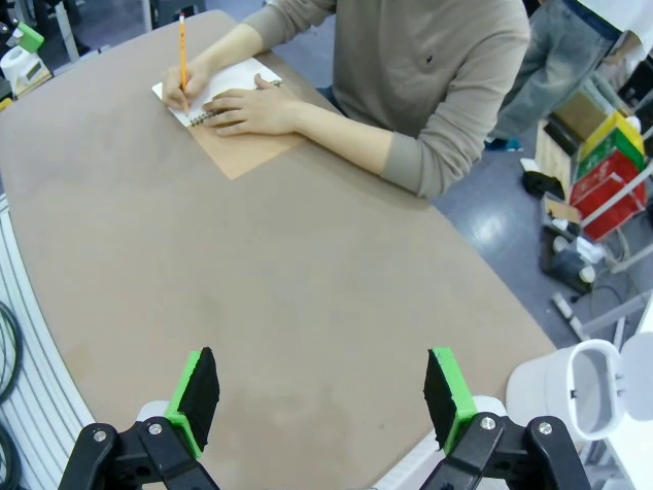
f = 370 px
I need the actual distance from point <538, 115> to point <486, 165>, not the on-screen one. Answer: 42.6 cm
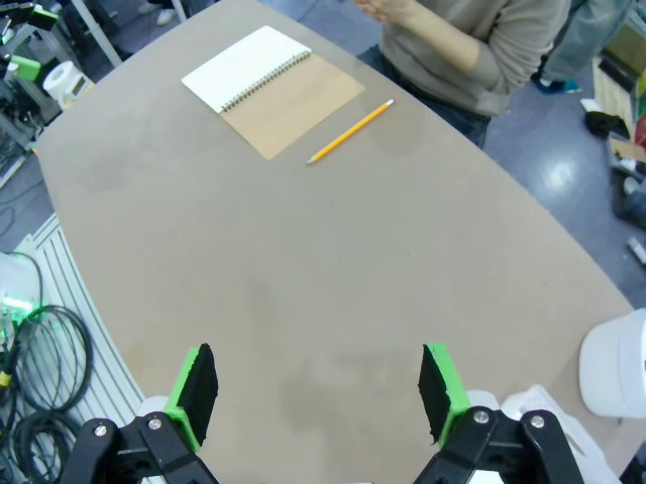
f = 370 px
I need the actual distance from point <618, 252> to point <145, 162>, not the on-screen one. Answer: 186.2 cm
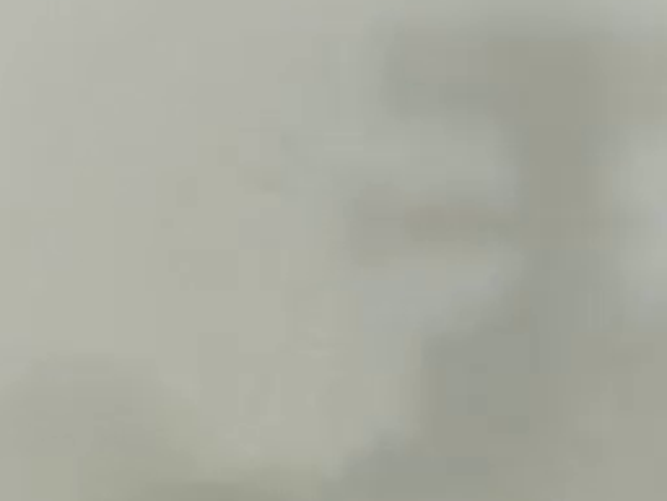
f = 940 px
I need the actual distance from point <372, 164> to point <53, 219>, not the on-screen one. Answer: 7.8 cm
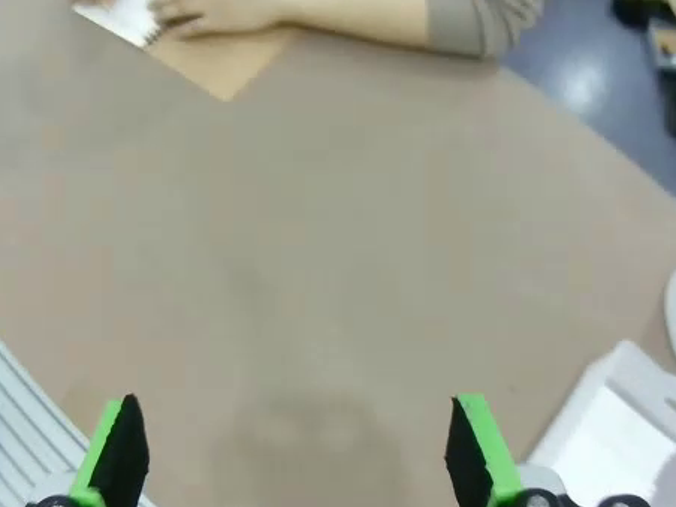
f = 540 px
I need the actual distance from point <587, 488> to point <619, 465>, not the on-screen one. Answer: 4.3 cm
